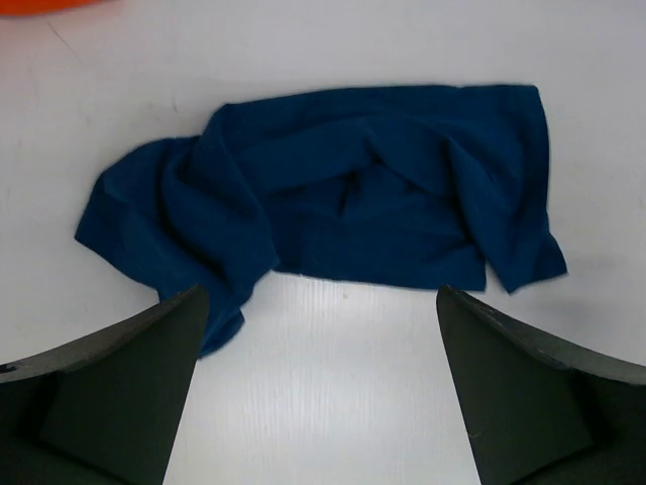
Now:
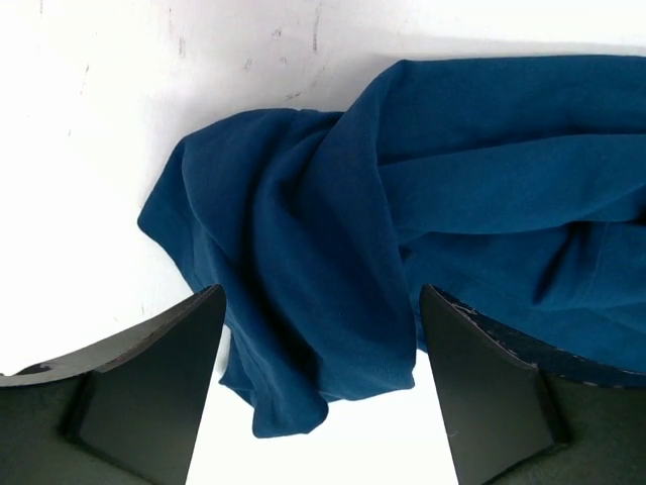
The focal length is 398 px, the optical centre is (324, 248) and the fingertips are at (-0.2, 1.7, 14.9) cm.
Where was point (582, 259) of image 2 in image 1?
[356, 191]
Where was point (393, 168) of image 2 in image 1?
[237, 153]
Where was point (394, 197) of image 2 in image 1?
[243, 168]
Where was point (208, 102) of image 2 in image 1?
[113, 151]
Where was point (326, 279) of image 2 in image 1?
[215, 207]
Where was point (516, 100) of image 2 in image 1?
[292, 113]
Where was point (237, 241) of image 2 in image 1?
[155, 209]
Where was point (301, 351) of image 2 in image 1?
[213, 263]
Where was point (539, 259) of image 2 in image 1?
[334, 196]
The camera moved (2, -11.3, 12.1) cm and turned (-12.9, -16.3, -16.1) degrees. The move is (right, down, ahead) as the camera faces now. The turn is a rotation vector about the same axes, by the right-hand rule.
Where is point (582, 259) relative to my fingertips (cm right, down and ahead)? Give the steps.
Same point in image 1: (356, 191)
Lens distortion: small
With the camera's turn undone = (356, 191) rotated by (12.9, 16.3, 16.1) degrees = (512, 118)
Parallax in y = 118 - 259 = -141 px
Pixels from centre = 118 - 248 = -130 px
Depth = (focal length × move down - pixels from centre × move ahead) / parallax = (398 × (-11.3) - (-130) × 12.1) / (-141) = (-4497.4 - (-1573)) / (-141) = -2924.4 / (-141) = 20.7 cm
Right of the camera ≈ 13.6 cm
Down from the camera ≈ 0.5 cm
Offset = (right, down, depth) - fingertips = (13.6, 0.5, 20.7) - (-0.2, 1.7, 14.9) = (13.8, -1.2, 5.8) cm
Would closing now pinch that exact spot? no
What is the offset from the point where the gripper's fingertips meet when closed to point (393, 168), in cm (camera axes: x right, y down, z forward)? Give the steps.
Same point in image 1: (237, 153)
Lens distortion: small
With the camera's turn undone = (237, 153) rotated by (12.9, 16.3, 16.1) degrees = (393, 47)
Parallax in y = 47 - 168 = -121 px
Pixels from centre = 47 - 248 = -201 px
Depth = (focal length × move down - pixels from centre × move ahead) / parallax = (398 × (-11.3) - (-201) × 12.1) / (-121) = (-4497.4 - (-2432.1)) / (-121) = -2065.3 / (-121) = 17.1 cm
Right of the camera = (x - centre x) × depth / focal length = (393 - 324) × 17.1 / 398 = 3.0 cm
Down from the camera = (y - centre y) × depth / focal length = (168 - 248) × 17.1 / 398 = -3.4 cm
Offset = (right, down, depth) - fingertips = (3.0, -3.4, 17.1) - (-0.2, 1.7, 14.9) = (3.2, -5.1, 2.2) cm
Would closing now pinch that exact spot? no
